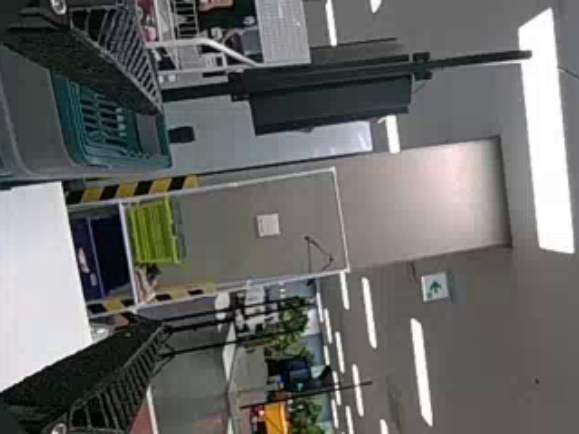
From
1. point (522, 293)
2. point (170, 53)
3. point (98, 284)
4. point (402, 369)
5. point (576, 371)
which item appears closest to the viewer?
point (170, 53)

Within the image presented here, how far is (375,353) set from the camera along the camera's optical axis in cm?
571.5

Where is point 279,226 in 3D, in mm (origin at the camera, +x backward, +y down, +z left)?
(-2394, 60, 55)

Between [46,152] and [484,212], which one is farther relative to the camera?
[484,212]

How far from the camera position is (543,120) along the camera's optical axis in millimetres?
1942

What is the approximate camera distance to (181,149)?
235.9 cm

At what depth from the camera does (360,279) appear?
18.639 feet

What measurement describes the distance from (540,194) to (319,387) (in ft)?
16.969

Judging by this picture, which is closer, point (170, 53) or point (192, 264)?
point (170, 53)

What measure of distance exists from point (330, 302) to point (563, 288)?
407.9 centimetres

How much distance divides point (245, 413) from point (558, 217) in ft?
18.834

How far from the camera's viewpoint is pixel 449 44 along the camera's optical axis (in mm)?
2912

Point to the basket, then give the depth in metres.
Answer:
(80, 136), 0.327 metres

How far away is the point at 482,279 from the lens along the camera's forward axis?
2882 millimetres

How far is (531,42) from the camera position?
196.3 cm

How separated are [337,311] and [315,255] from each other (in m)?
3.768

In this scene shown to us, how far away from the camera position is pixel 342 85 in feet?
5.427

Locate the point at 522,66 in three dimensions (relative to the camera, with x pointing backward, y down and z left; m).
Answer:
(-2.047, -0.832, -1.278)
